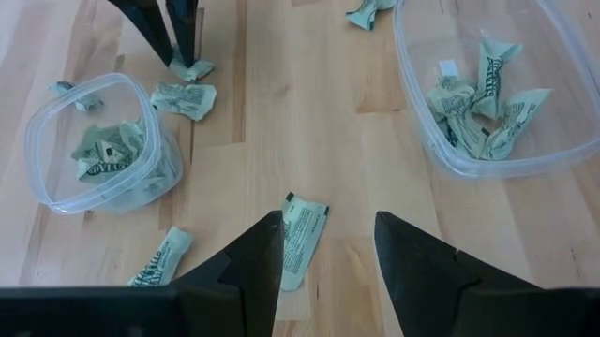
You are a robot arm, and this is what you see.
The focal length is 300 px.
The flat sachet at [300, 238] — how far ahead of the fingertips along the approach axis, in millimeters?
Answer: 79 mm
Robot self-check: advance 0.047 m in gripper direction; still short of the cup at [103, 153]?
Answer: yes
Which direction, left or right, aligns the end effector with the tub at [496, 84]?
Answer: right
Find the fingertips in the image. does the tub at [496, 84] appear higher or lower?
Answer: higher
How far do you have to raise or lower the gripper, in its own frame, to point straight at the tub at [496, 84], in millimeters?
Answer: up by 41 mm
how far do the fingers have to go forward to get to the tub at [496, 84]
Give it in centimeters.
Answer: 12.1 cm
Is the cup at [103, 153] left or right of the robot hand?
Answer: left
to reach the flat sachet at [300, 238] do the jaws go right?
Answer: no
